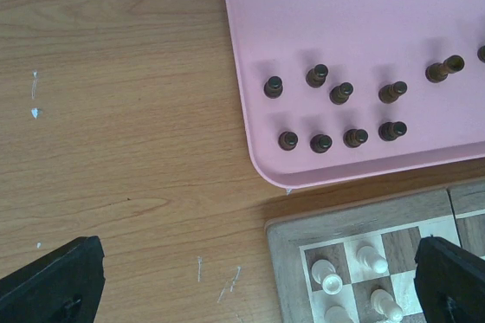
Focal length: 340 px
- Forward gap along the approach axis between gripper tips and the pink tray seen at (x=377, y=3), in m?
- 0.246 m
- Forward gap along the approach axis between gripper tips and the pawn seen at (x=383, y=302), in m?
- 0.094 m
- What move in the plane at right angles to the fingers makes the tool tip face the pawn seen at (x=383, y=302) head-on, in m?
- 0.087 m right / 0.135 m down
- Determine the left-right offset of the pink tray seen at (x=377, y=3) from the fingertips. Report lengths in m.
- 0.103 m right
